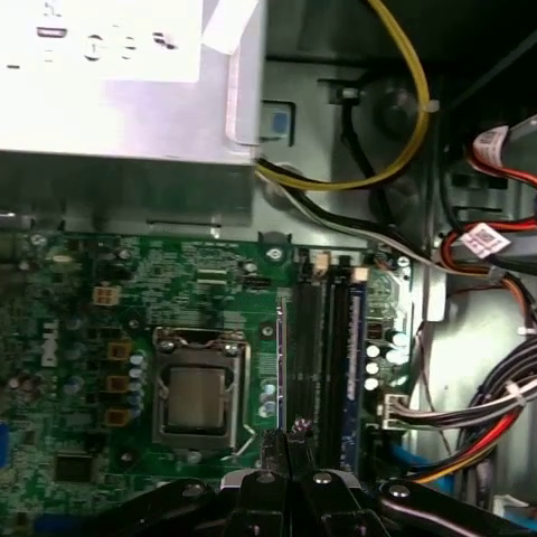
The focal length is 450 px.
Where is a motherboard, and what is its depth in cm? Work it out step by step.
Pixel: (145, 355)
Endpoints: (2, 383), (387, 383)
Apparent size = 387 - 2 = 385 px
Real size ≈ 21.4 cm
Distance = focal length · real size / apparent size = 450 · 21.4 / 385 = 25.0 cm
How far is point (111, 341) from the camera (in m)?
0.25
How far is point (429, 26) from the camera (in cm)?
20.8
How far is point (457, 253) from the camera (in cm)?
22.6
